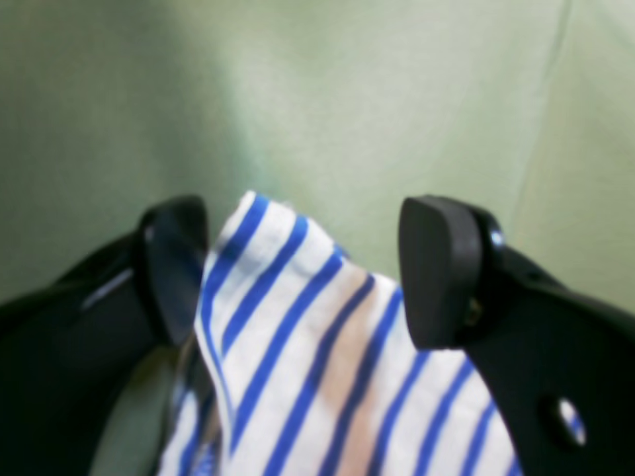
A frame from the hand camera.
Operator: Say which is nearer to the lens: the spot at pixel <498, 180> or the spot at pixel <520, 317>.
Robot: the spot at pixel <520, 317>
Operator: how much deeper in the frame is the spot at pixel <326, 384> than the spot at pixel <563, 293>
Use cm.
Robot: 7.3cm
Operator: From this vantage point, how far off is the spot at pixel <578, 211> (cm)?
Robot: 18.8cm
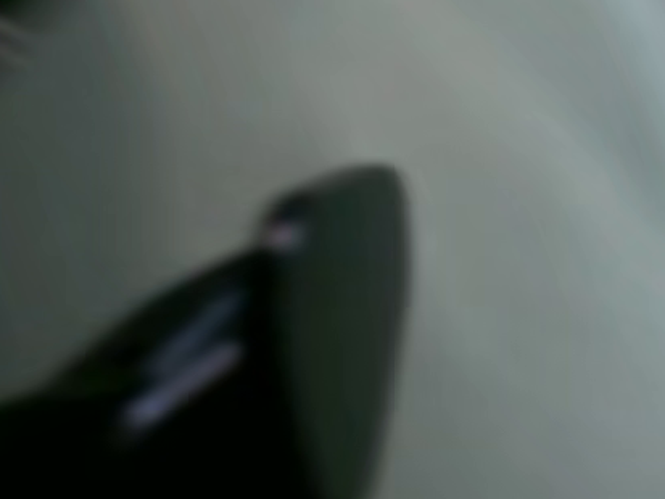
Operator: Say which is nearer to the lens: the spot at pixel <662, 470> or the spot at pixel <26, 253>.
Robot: the spot at pixel <662, 470>
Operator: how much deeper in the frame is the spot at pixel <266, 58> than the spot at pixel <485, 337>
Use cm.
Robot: 8.1cm
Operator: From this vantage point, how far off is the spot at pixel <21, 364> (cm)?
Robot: 30.0cm
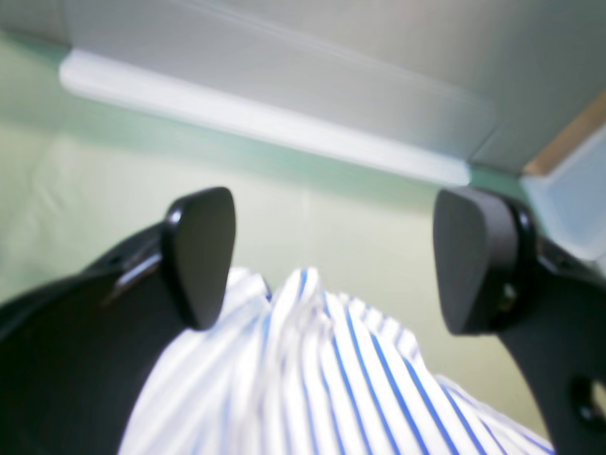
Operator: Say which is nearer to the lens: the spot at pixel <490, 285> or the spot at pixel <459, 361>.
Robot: the spot at pixel <490, 285>
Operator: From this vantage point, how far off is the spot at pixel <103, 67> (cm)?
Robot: 43.3cm
